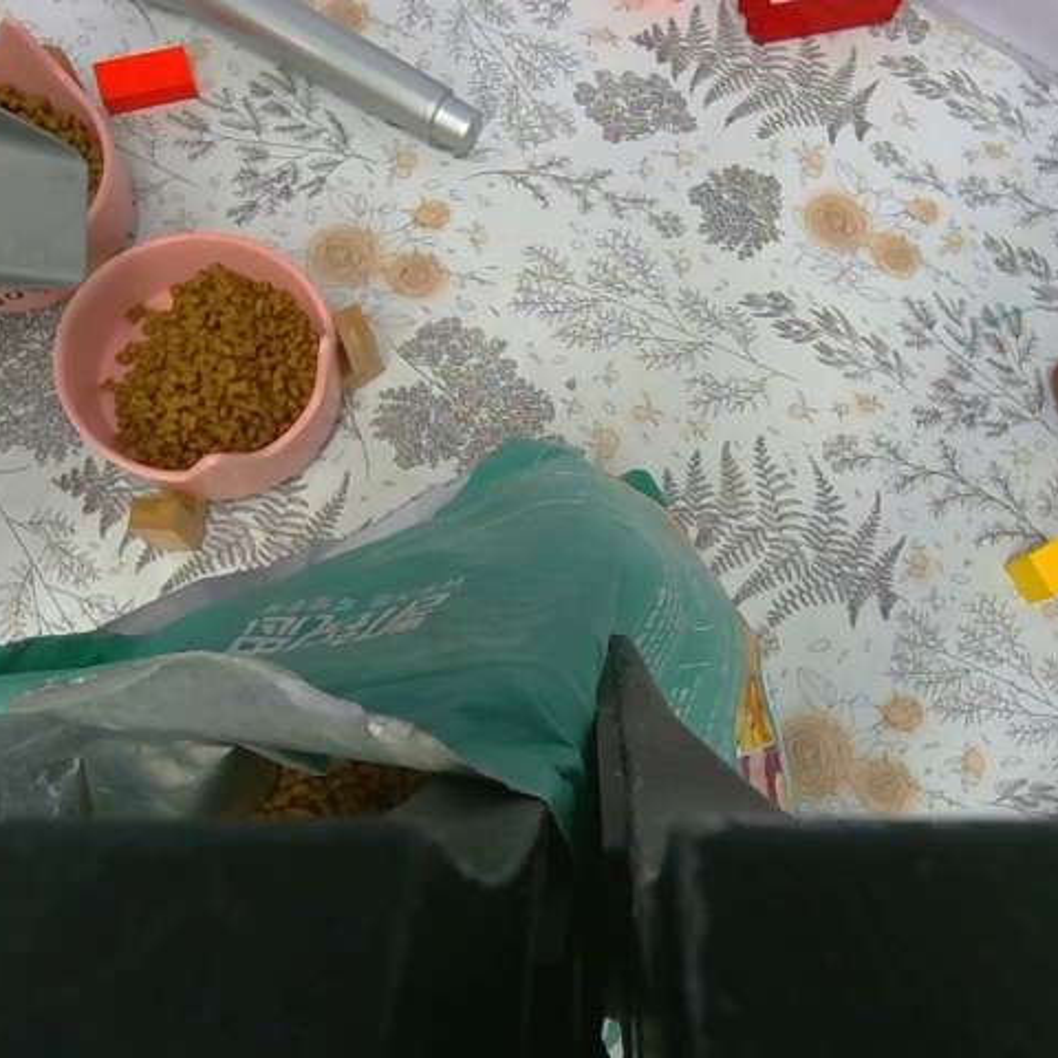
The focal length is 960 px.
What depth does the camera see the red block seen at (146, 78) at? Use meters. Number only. 0.524
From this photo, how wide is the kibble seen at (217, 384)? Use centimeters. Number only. 8.9
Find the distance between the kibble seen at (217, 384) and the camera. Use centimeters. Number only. 44.8
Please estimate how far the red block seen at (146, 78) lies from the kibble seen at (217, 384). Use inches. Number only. 8.3
